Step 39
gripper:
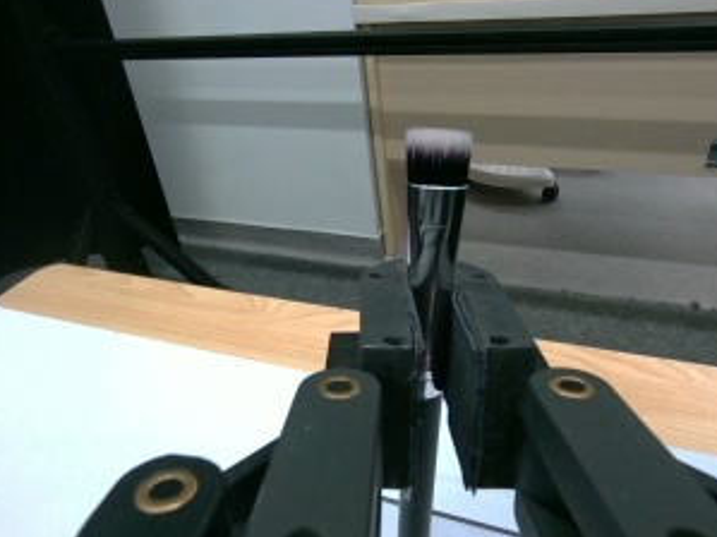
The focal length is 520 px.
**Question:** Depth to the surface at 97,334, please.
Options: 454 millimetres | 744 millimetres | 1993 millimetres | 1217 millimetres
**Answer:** 454 millimetres

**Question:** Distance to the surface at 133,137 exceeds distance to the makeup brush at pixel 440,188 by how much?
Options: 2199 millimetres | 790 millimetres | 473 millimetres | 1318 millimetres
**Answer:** 1318 millimetres

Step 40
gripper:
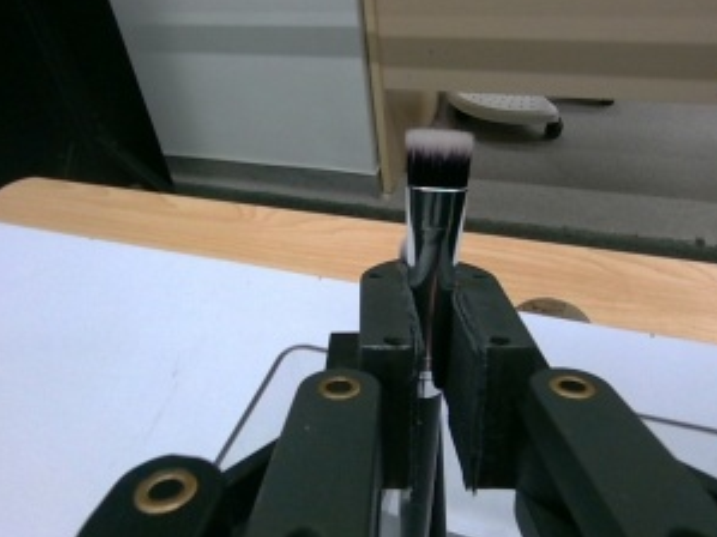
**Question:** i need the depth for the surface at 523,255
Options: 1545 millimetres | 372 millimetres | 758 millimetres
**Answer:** 372 millimetres

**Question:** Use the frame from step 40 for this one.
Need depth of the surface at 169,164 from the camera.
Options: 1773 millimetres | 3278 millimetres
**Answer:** 1773 millimetres

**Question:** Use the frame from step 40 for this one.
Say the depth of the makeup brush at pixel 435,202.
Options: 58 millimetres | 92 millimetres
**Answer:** 92 millimetres

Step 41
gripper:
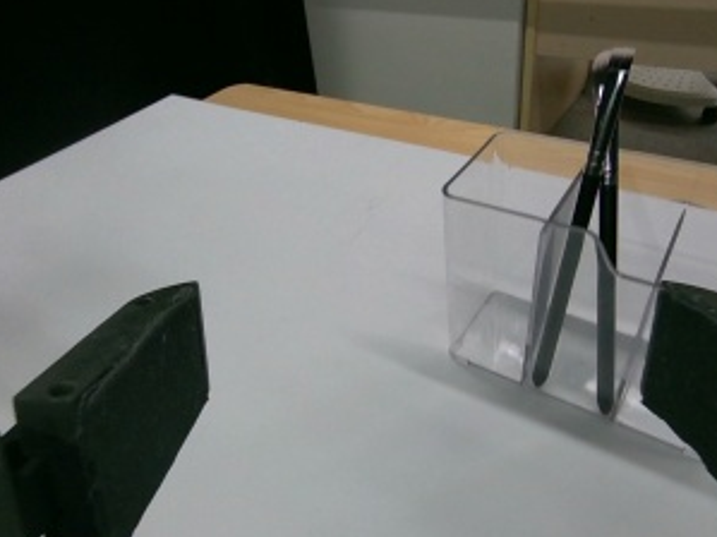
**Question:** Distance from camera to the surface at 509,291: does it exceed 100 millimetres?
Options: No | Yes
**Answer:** Yes

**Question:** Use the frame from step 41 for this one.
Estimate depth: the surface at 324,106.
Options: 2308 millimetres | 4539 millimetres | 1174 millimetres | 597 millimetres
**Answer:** 597 millimetres

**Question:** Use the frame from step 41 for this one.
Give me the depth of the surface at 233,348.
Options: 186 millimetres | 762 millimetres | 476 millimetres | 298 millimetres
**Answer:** 298 millimetres

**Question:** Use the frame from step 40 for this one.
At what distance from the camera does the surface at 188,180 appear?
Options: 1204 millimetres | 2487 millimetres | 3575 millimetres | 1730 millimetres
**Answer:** 1730 millimetres

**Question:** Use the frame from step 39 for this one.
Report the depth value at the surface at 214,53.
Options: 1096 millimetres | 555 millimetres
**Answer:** 1096 millimetres

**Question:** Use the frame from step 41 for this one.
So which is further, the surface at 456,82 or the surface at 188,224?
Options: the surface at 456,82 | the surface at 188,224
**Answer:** the surface at 456,82

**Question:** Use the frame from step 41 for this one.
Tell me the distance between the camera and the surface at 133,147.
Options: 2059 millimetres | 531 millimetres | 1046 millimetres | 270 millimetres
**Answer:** 531 millimetres

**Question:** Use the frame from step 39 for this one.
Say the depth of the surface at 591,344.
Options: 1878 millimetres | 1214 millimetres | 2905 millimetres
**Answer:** 1214 millimetres

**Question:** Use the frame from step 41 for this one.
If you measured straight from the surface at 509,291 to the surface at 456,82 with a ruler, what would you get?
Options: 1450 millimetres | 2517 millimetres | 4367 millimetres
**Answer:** 1450 millimetres

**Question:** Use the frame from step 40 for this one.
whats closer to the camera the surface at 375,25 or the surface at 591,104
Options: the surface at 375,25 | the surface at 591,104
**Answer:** the surface at 375,25

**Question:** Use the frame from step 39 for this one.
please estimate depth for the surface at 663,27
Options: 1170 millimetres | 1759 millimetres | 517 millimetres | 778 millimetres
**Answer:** 778 millimetres

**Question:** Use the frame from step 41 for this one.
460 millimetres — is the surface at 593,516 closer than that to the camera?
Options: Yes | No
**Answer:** Yes

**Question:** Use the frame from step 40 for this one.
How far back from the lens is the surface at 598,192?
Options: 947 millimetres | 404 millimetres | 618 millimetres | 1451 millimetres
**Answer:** 1451 millimetres

